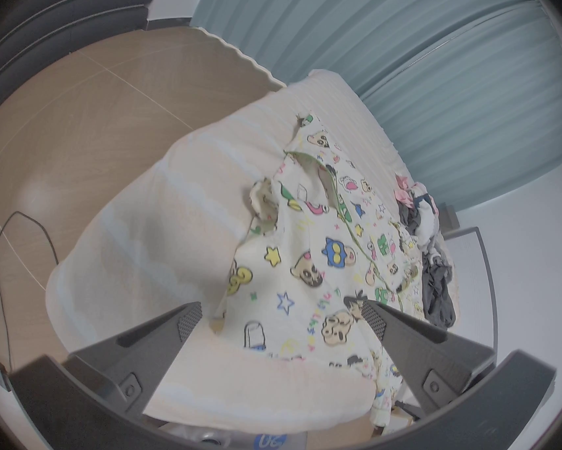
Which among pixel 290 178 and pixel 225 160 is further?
pixel 290 178

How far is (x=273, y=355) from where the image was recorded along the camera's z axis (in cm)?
14.1

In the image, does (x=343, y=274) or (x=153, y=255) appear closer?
(x=153, y=255)

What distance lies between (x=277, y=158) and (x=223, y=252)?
0.536 feet

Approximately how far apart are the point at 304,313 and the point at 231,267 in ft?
0.316

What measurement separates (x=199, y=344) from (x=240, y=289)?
0.192 feet

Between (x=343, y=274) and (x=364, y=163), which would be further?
(x=364, y=163)

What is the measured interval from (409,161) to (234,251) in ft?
6.019

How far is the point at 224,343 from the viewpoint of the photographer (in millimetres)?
123

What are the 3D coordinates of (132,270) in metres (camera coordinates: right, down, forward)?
(-0.117, 0.037, 0.105)

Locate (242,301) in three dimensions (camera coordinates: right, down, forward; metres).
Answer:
(-0.034, 0.068, 0.143)

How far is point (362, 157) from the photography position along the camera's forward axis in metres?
0.484

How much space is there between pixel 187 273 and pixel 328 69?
1.585 m

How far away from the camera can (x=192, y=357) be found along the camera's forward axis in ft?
0.348

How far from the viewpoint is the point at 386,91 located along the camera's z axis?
949mm

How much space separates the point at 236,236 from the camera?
168 mm

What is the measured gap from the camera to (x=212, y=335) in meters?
0.121

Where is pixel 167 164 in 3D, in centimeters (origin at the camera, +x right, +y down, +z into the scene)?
(-11.8, -6.2, 15.1)

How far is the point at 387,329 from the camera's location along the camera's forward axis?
0.214 feet

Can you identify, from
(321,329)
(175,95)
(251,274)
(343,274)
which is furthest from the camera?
(175,95)

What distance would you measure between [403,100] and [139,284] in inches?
66.65

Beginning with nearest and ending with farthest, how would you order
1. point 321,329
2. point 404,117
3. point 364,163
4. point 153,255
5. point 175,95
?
point 153,255 → point 321,329 → point 364,163 → point 175,95 → point 404,117

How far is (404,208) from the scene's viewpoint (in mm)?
562
